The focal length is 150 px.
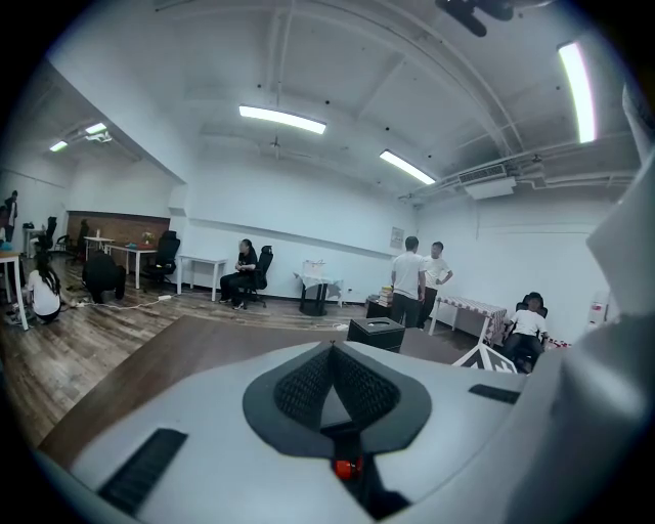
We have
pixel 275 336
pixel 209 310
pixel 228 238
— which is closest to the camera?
pixel 275 336

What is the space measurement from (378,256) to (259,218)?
11.063 ft

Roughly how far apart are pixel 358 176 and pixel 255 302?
4100 millimetres

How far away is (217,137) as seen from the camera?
2.55 metres

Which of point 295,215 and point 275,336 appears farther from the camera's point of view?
point 295,215

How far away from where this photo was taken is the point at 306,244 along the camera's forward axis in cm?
381.1

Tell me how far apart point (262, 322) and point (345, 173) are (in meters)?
4.02

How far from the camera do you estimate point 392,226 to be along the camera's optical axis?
4511 millimetres

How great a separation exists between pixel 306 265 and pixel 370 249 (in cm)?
215.5

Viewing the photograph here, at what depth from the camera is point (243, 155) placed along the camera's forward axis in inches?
120.60

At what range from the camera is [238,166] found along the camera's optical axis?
3075mm

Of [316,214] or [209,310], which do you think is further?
[316,214]

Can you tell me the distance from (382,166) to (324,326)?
4013 mm

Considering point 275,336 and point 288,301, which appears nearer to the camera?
point 275,336

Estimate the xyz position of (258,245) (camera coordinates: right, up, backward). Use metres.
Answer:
(-1.714, 0.410, -3.466)

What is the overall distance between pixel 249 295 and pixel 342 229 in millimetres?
2770

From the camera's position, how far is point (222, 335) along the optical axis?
0.54 m

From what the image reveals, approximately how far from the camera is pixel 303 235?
3736 millimetres

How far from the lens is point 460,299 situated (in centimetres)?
273.8

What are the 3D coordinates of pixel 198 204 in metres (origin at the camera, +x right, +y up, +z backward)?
(-3.118, 1.371, -2.867)

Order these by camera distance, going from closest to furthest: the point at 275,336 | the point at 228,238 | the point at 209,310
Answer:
the point at 275,336 → the point at 209,310 → the point at 228,238

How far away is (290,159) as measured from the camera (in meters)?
3.42

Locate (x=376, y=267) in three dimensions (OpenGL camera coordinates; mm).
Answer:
(1338, -155, -4493)
